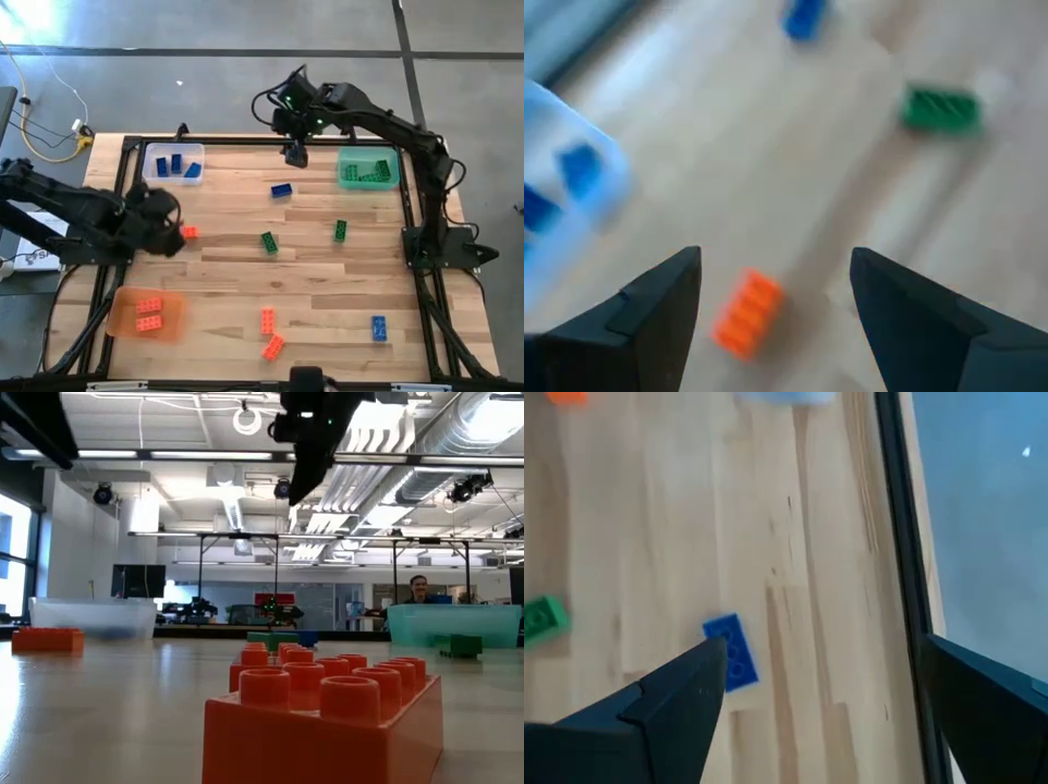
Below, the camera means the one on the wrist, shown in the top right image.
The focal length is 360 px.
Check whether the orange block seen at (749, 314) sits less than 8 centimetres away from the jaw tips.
No.
